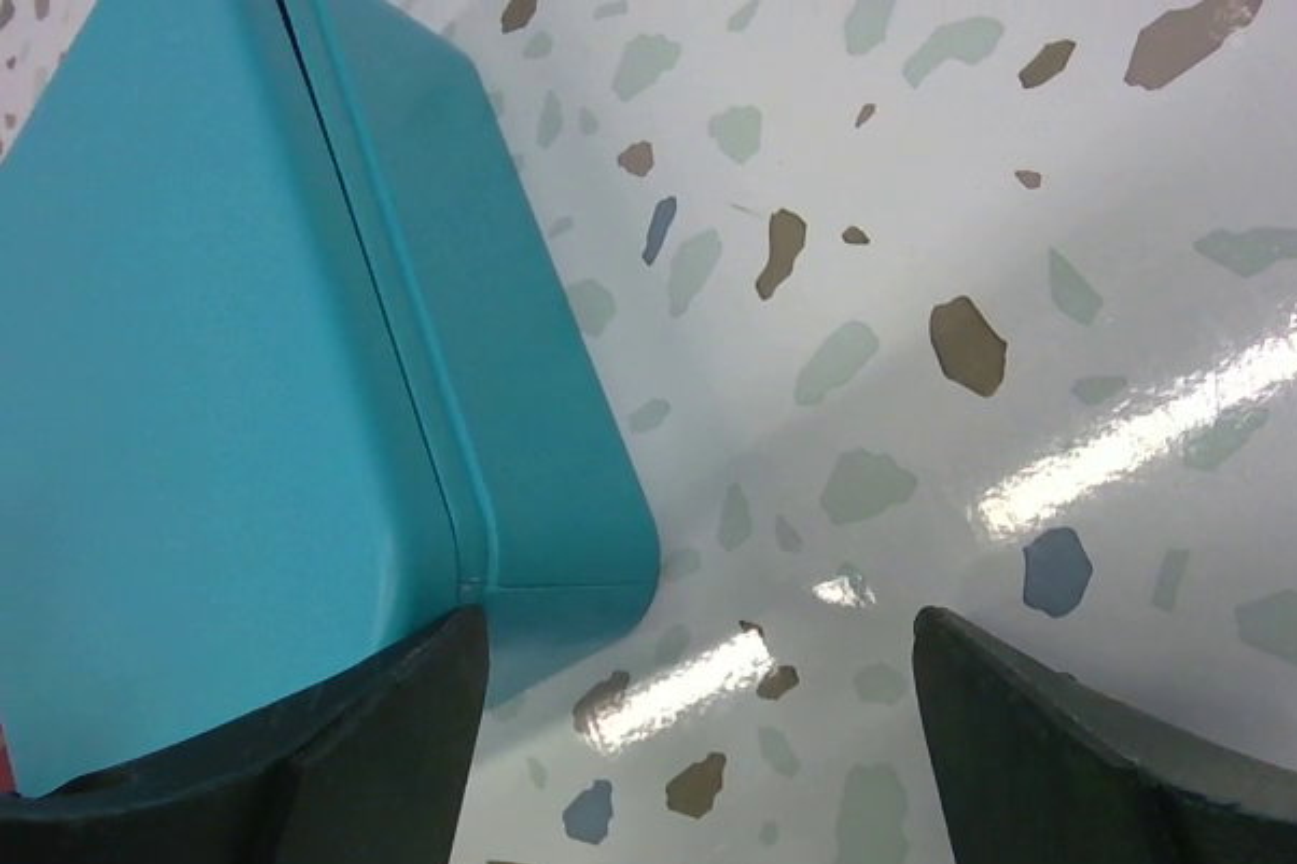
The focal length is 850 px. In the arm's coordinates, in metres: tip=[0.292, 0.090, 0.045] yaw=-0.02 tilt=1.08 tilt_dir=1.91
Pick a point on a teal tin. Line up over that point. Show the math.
Teal tin: pixel (309, 421)
Where the gripper would land: (790, 629)
Error right in the image: about -0.055 m
Error up in the image: about 0.037 m
Image right, in the arm's axes = (cos(yaw), sin(yaw)) = (cos(-0.02), sin(-0.02)) = (1.000, -0.020)
Image up, in the arm's axes = (-sin(yaw), cos(yaw)) = (0.020, 1.000)
Move = error right * image right + error up * image up = -0.055 * (1.000, -0.020) + 0.037 * (0.020, 1.000) = (-0.054, 0.038) m
New position = tip + move = (0.292, 0.090) + (-0.054, 0.038) = (0.238, 0.128) m
Length of the move = sqrt((-0.054)^2 + 0.038^2) = 0.066 m
Lined up before moving (within 0.02 m)? 0.066 >= 0.02, so no
